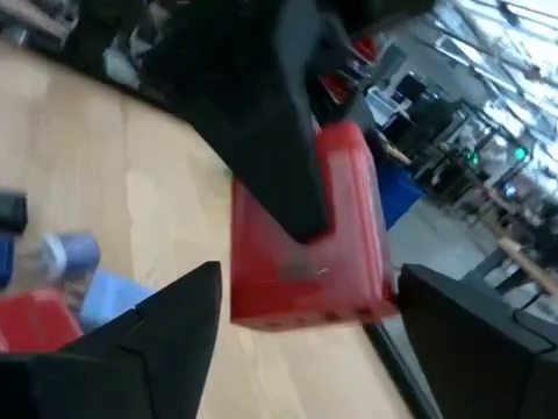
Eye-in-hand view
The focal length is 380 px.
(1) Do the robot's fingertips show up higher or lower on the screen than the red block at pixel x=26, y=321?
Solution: In the 2D image, the robot's fingertips appear higher than the red block at pixel x=26, y=321.
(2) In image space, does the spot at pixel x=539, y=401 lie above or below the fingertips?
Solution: In the camera image, the spot at pixel x=539, y=401 is below the fingertips.
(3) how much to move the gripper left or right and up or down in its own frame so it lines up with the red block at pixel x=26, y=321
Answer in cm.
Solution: Shift 15.1 cm left and 7.7 cm down.
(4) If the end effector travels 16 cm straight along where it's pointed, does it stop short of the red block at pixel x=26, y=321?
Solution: no
